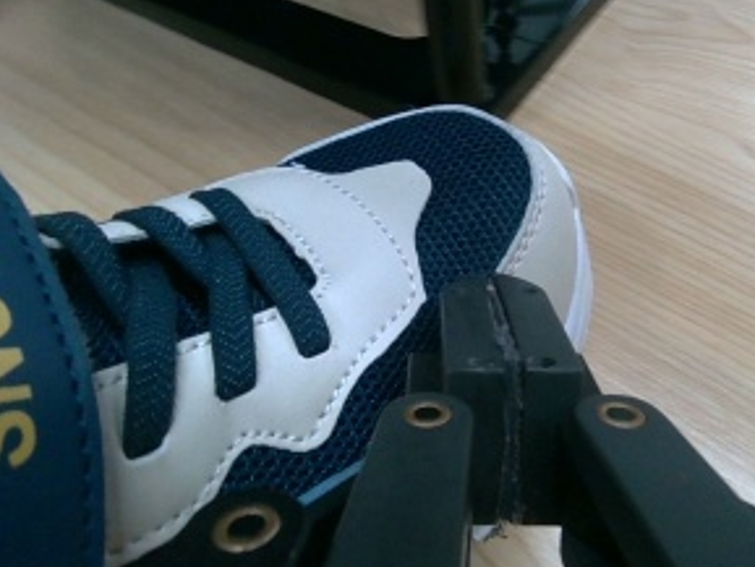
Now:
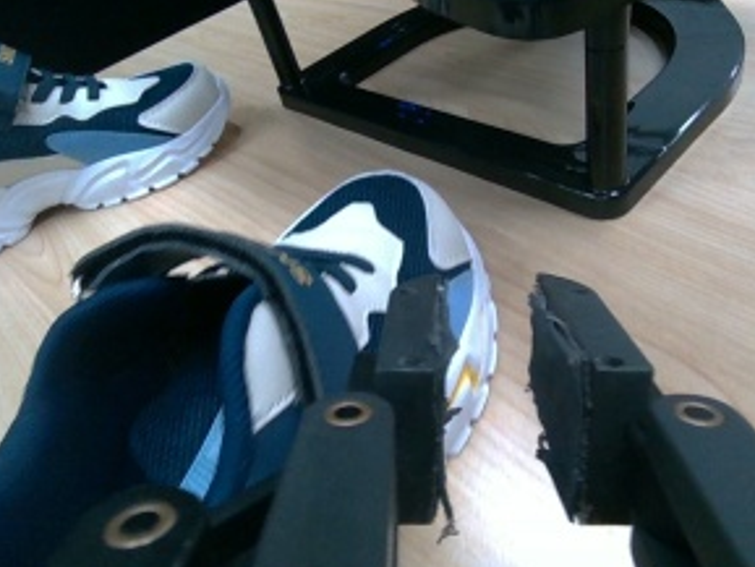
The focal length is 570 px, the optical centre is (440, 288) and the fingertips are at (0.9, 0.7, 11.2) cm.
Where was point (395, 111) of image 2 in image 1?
out of view
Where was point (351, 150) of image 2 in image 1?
[130, 43]
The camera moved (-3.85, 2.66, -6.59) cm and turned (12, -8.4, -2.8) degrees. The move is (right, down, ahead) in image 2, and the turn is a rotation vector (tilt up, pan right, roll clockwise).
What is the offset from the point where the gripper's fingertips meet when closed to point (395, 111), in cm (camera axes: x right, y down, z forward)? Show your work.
In image 1: out of view, so can't triangulate
Depth: about 34.1 cm
Right of the camera = (x - centre x) * depth / focal length = (395 - 440) * 34.1 / 570 = -2.7 cm
Down from the camera = (y - centre y) * depth / focal length = (111 - 288) * 34.1 / 570 = -10.6 cm
Offset = (right, down, depth) - fingertips = (-2.7, -10.6, 34.1) - (0.9, 0.7, 11.2) = (-3.6, -11.3, 22.9) cm
Between the fingers? no
